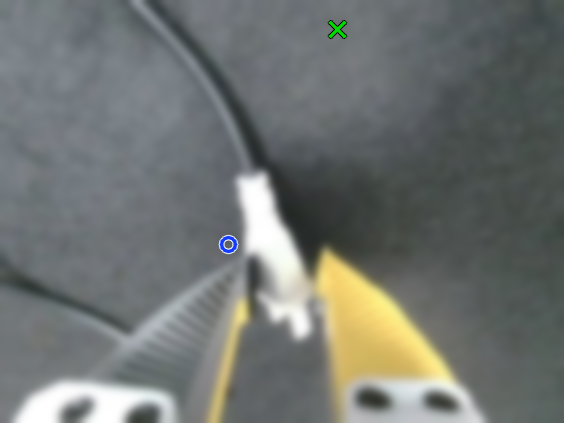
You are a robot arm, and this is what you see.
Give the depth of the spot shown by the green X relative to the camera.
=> approx. 9.2 cm
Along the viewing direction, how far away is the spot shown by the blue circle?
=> approx. 12.7 cm
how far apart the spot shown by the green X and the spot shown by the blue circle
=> approx. 6.9 cm
